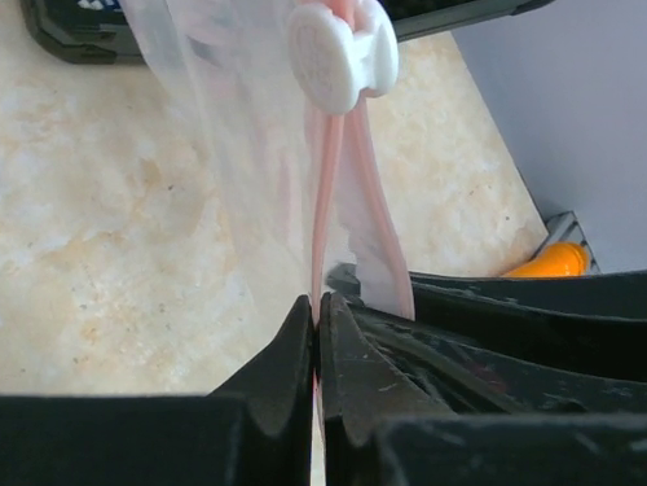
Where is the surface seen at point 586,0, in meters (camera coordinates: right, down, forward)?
(0.285, -0.262, 0.597)

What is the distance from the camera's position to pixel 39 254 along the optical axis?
1.074ft

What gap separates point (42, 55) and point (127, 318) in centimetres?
17.6

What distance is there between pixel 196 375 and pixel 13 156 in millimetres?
177

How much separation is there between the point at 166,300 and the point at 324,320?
0.269 meters

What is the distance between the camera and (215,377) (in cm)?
38.2

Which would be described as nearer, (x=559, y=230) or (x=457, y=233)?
(x=457, y=233)

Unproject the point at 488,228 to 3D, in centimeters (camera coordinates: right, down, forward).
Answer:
(18.3, -1.6, 61.9)

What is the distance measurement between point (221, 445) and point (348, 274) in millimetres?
137

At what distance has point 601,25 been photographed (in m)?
0.599

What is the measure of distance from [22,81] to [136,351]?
0.182 meters

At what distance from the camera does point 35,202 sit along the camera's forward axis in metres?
0.331

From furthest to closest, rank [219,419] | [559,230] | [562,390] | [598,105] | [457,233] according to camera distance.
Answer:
[559,230], [598,105], [457,233], [562,390], [219,419]

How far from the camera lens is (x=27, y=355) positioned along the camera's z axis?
0.313m

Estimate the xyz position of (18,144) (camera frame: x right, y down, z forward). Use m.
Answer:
(-0.183, -0.059, 0.331)

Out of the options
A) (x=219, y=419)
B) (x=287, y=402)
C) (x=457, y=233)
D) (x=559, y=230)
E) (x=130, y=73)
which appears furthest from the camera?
(x=559, y=230)

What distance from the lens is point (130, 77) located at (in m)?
0.385

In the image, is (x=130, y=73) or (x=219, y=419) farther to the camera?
(x=130, y=73)

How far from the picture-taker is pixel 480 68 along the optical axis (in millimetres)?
693

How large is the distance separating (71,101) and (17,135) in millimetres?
42

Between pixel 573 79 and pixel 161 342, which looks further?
pixel 573 79

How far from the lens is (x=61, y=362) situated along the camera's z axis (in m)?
0.324

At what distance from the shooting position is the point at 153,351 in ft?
1.177
